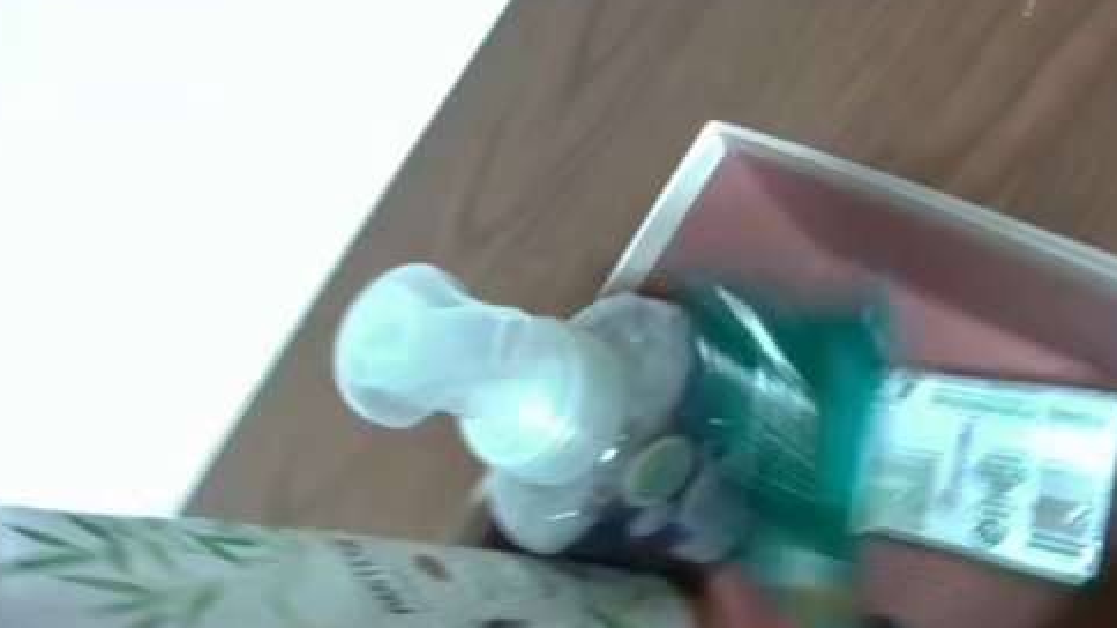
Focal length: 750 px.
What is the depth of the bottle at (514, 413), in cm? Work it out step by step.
Actual span ≈ 9.1 cm
Endpoints: (339, 389), (695, 439)
Span in pixels = √((695 − 339)² + (439 − 389)²) = 359 px
Distance from the camera = focal length × actual span / span in pixels = 750 × 9.1 / 359 = 19.0 cm
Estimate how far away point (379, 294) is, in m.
0.157
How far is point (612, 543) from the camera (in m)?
0.215
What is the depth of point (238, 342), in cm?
46.9
